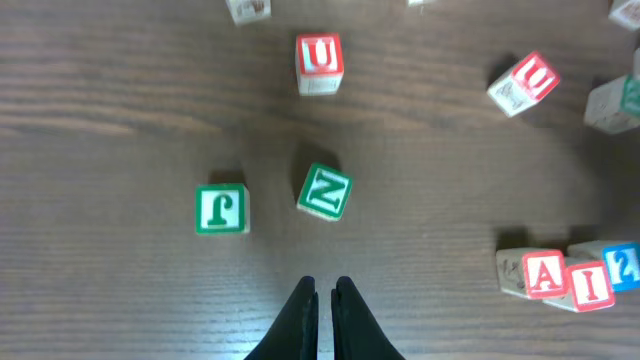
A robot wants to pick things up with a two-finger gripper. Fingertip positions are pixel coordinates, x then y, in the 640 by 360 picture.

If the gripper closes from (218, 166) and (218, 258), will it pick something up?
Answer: Yes

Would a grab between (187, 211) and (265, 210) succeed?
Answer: Yes

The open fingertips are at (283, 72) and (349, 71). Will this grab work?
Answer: Yes

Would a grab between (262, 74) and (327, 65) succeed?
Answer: No

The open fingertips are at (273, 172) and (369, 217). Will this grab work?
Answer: Yes

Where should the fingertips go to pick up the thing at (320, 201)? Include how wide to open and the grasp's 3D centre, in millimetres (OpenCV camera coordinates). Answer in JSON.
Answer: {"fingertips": [[287, 182], [355, 208]], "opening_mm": 51, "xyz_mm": [0, 10, 231]}

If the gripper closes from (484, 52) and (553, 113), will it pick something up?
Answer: Yes

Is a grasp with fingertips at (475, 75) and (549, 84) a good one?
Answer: Yes

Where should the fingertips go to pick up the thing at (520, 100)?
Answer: [[492, 66], [533, 114]]

